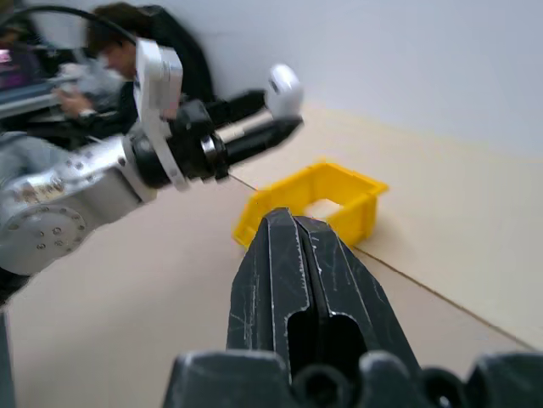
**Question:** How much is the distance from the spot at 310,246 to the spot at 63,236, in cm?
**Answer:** 26.0 cm

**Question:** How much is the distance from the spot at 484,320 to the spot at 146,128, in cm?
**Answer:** 36.4 cm

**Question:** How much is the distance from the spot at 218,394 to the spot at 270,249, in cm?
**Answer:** 3.2 cm

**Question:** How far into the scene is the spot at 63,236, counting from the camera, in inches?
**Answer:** 10.5 in

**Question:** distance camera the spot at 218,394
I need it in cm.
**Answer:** 4.3 cm

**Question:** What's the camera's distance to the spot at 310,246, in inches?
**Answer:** 2.9 in

